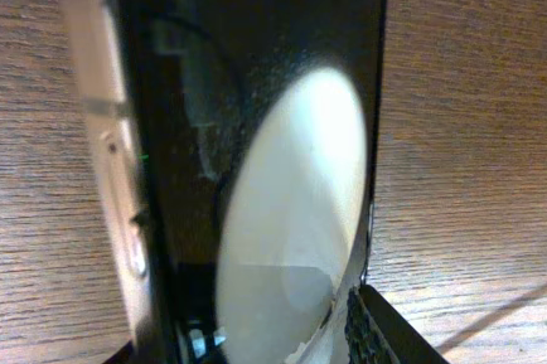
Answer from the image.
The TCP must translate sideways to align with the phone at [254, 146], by 0.7 centimetres to the left.
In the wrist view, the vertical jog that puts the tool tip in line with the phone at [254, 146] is 3.6 centimetres up.
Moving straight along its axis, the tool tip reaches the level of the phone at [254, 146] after 1.0 centimetres.
